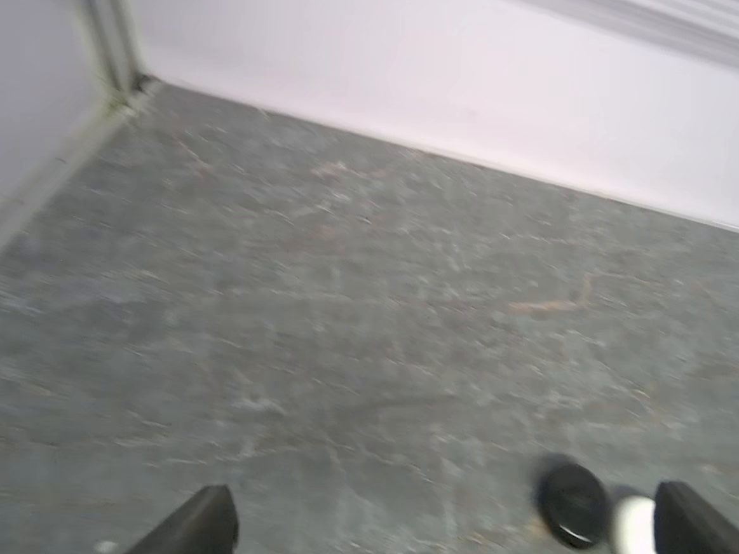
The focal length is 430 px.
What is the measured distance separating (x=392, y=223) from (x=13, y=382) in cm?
29.4

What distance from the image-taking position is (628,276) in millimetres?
417

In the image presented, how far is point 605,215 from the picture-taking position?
18.66 inches

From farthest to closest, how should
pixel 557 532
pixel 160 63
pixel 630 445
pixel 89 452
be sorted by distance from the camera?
pixel 160 63 → pixel 630 445 → pixel 89 452 → pixel 557 532

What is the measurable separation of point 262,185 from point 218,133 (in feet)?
0.290

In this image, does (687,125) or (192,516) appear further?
(687,125)

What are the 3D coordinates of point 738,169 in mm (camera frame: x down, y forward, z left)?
(-125, 464, -457)

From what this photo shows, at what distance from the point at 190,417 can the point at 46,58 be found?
13.87 inches

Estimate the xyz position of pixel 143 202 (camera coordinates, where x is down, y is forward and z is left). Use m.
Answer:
(-0.062, 0.410, 0.194)

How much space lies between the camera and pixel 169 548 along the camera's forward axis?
78mm

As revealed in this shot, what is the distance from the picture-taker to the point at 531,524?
274 mm

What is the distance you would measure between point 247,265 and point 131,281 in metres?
0.083

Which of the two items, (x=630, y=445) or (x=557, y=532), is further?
(x=630, y=445)

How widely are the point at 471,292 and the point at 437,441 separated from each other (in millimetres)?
134

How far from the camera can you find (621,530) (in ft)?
0.857

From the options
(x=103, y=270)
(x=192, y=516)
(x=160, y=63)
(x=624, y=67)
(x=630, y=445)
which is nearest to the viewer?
(x=192, y=516)

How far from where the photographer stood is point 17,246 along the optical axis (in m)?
0.370

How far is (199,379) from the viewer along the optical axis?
317mm

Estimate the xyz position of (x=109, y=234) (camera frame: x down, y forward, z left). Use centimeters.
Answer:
(-3.3, 38.5, 20.7)

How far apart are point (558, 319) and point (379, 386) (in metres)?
0.179

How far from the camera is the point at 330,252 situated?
1.302 feet

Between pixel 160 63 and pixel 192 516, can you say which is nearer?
pixel 192 516

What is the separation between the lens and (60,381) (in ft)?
1.016
